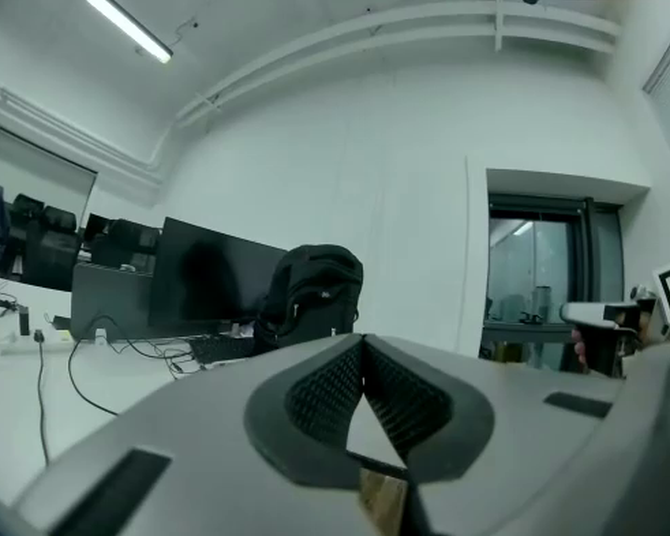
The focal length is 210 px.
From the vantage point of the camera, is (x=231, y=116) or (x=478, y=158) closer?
(x=478, y=158)

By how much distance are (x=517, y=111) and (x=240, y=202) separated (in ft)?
7.181

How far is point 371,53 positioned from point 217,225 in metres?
2.147

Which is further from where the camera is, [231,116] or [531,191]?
[231,116]

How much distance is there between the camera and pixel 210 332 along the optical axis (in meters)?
0.858

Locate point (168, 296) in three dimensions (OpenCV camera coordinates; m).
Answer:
(-0.557, 0.112, 0.606)

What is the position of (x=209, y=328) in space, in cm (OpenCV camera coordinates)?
(-54.8, 27.4, 84.4)

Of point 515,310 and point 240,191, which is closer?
point 515,310

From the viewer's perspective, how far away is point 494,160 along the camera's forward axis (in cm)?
83.5

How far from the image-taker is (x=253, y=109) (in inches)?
75.31

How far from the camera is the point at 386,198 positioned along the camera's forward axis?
109.0 cm

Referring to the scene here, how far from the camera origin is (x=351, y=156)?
4.043 ft

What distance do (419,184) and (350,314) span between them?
2.677 ft

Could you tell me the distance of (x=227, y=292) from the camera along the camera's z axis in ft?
2.641

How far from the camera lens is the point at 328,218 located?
1.235m

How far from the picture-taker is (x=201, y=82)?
1853 mm

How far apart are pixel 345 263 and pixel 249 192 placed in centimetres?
137.7

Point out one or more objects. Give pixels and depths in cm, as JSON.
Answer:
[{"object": "backpack", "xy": [314, 293], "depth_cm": 61.4}]
